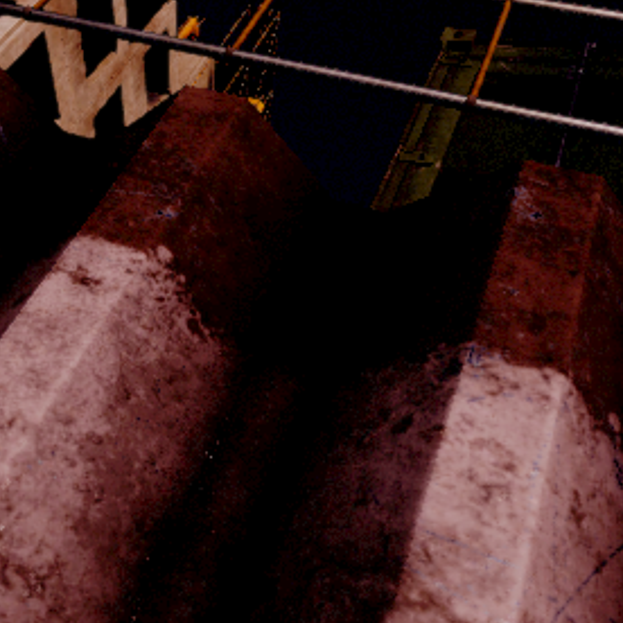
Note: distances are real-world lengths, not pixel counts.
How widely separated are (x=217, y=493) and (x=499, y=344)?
0.36 meters

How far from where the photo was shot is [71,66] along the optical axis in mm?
22320

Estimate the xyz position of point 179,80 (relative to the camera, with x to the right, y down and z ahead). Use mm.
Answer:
(-5904, -9852, 32261)

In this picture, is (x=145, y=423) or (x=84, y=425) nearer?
(x=84, y=425)

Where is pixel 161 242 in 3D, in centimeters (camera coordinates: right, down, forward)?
(-20, -9, 94)

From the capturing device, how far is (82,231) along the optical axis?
928 millimetres

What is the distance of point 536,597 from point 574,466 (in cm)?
17

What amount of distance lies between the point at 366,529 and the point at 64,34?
2356cm

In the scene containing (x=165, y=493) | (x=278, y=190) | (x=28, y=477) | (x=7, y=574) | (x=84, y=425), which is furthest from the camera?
(x=278, y=190)

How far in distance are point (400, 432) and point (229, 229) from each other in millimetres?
391

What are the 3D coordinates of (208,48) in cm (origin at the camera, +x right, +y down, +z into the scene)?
(-29, -69, 201)

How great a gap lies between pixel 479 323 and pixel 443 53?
303cm

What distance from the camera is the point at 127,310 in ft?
2.84

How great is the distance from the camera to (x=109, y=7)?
79.0 feet

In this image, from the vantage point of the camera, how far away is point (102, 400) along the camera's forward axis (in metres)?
0.80

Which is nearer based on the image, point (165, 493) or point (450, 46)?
point (165, 493)

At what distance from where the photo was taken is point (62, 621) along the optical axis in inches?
26.9

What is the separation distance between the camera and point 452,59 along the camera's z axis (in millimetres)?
3669

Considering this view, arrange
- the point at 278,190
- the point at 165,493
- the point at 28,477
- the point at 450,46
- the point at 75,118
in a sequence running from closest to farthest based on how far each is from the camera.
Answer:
the point at 28,477, the point at 165,493, the point at 278,190, the point at 450,46, the point at 75,118

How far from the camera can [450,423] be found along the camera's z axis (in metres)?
0.80

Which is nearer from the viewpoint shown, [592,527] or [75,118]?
[592,527]

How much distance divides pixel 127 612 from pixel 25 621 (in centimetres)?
12

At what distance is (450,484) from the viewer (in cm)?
75
